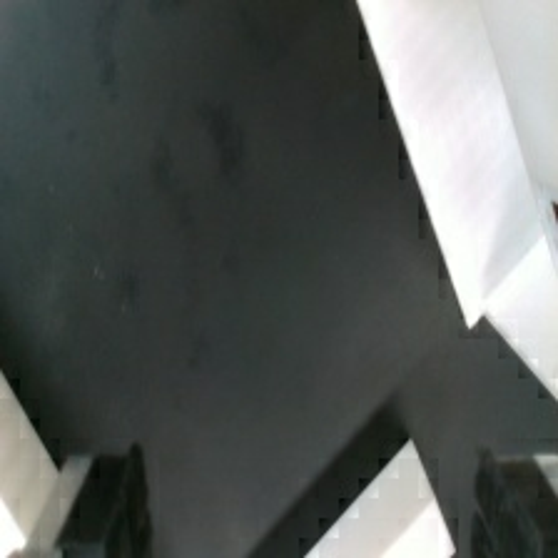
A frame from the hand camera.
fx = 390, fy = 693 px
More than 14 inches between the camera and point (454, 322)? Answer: no
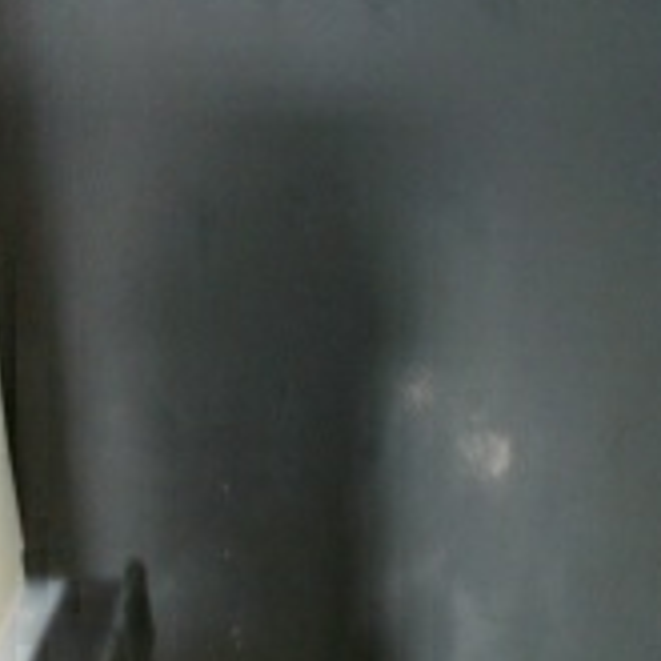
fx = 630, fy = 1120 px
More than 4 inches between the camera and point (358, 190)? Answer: yes
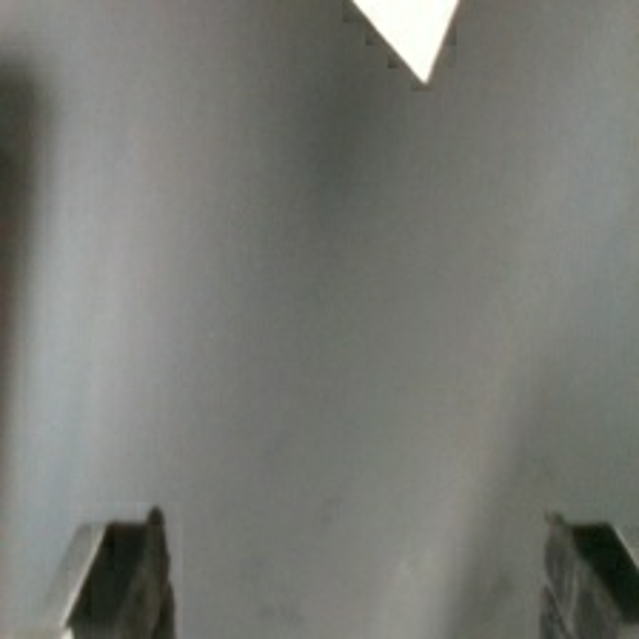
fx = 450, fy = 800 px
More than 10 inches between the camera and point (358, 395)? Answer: no
